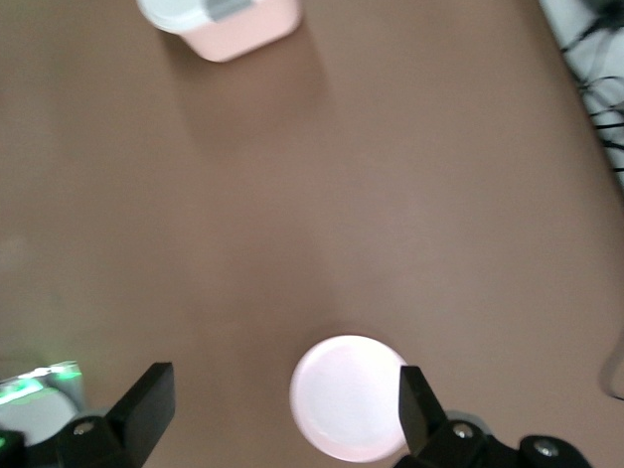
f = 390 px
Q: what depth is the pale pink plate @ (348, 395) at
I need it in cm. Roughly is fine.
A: 59 cm
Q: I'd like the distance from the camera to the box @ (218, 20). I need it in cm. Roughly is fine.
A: 53 cm
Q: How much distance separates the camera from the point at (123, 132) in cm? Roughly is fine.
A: 70 cm
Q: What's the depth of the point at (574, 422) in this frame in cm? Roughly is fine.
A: 54 cm
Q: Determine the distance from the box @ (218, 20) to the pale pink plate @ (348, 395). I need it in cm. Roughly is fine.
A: 58 cm
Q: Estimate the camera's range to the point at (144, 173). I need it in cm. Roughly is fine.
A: 68 cm
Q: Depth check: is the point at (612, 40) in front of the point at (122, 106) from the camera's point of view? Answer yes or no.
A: Yes
